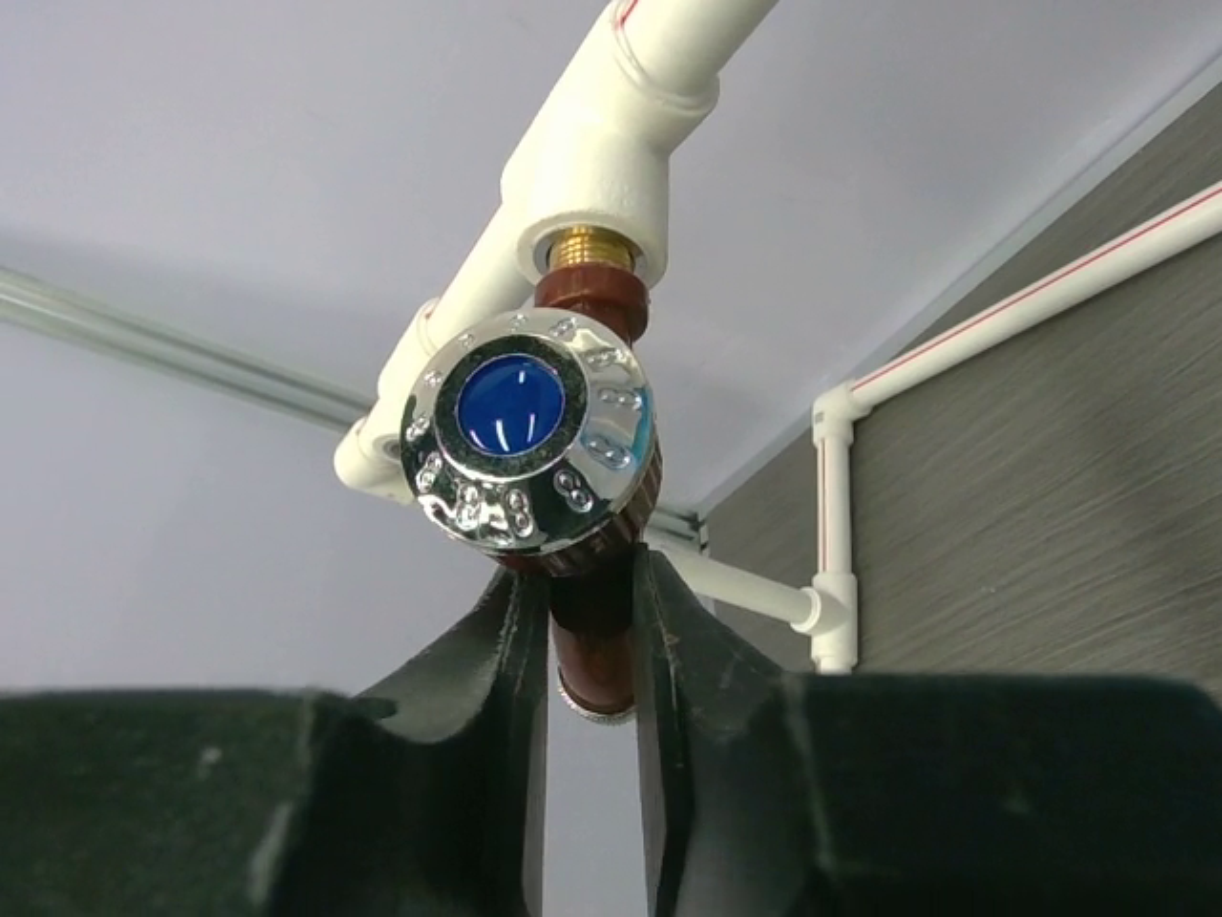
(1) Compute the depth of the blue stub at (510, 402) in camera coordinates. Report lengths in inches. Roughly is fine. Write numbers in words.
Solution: four inches
